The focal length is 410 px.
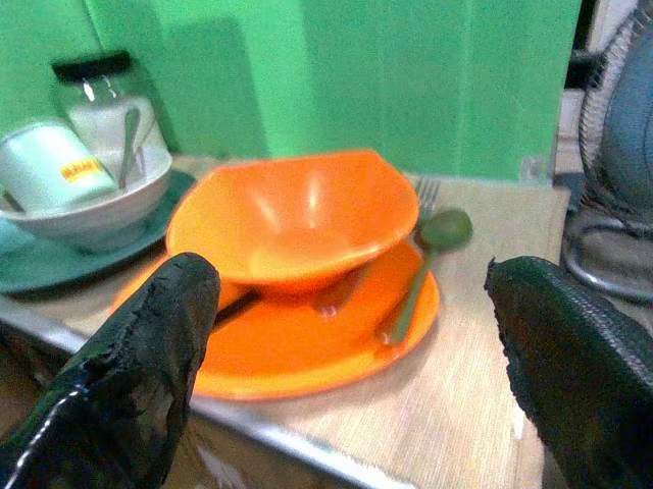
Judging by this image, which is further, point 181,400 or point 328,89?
point 328,89

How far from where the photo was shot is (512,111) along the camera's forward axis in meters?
0.394

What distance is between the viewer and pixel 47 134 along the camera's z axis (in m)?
0.366

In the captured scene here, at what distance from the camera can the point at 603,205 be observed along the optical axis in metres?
0.731

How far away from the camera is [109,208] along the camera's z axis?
1.111 ft

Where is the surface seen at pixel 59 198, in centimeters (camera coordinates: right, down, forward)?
(-22.6, -3.7, 35.4)

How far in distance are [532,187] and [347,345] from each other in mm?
279

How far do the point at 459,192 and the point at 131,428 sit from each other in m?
0.411

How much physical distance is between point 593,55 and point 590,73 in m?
0.024

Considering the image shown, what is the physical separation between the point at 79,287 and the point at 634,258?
80.3cm

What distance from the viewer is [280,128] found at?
534 mm

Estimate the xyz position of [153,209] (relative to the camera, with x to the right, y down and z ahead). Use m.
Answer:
(-0.154, -0.029, 0.374)

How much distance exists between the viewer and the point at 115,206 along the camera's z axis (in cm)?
34.0

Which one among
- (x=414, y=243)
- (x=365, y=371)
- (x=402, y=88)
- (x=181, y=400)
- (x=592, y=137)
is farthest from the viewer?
(x=592, y=137)

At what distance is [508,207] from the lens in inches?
15.41

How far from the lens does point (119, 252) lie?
369 mm

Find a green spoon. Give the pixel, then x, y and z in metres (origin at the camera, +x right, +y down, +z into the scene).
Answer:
(430,257), at (0.082, 0.012, 0.323)

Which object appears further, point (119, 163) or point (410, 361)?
point (119, 163)
